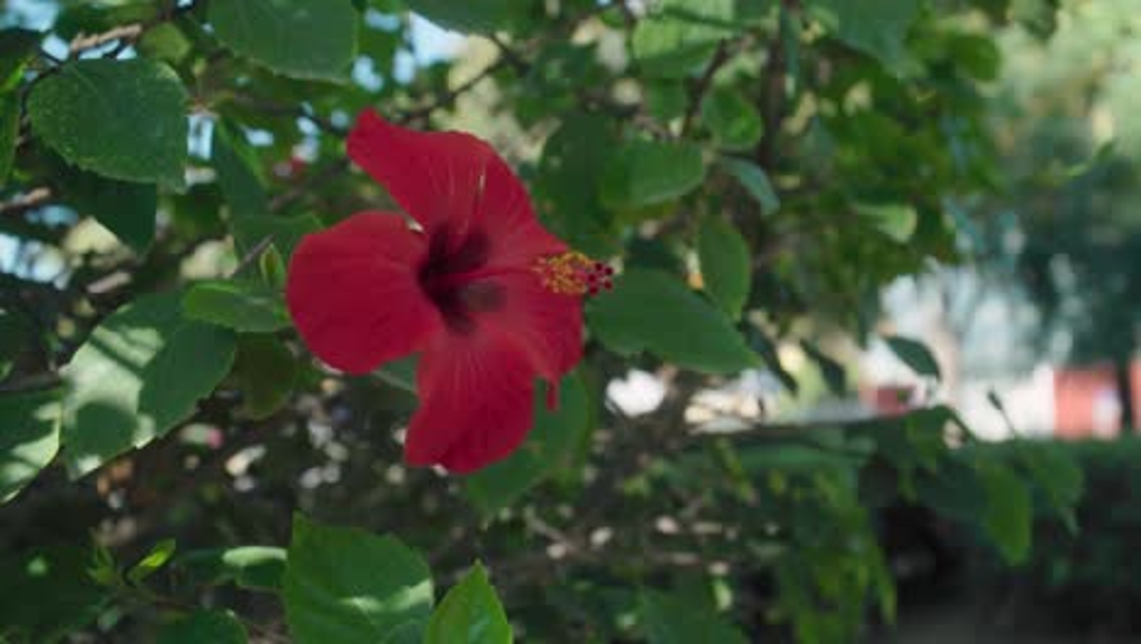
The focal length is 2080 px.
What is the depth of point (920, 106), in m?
0.984
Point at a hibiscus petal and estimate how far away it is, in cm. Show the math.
Pixel: (452, 189)
Endpoints: (354, 128), (559, 252)
Apparent size = √((559 − 354)² + (252 − 128)²) = 240 px
Physical size ≈ 7.4 cm
Depth = focal length × physical size / apparent size = 2080 × 7.4 / 240 = 64.1 cm
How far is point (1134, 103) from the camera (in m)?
0.958
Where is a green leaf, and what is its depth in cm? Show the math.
Pixel: (137, 379)
Endpoints: (64, 450), (201, 323)
Apparent size = √((201 − 64)² + (450 − 323)²) = 187 px
Physical size ≈ 5.3 cm
Depth = focal length × physical size / apparent size = 2080 × 5.3 / 187 = 59.0 cm
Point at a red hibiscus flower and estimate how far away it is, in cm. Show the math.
Pixel: (444, 291)
Endpoints: (364, 113), (515, 447)
Apparent size = √((515 − 364)² + (447 − 113)²) = 367 px
Physical size ≈ 11.2 cm
Depth = focal length × physical size / apparent size = 2080 × 11.2 / 367 = 63.5 cm
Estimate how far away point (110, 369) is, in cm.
60.2
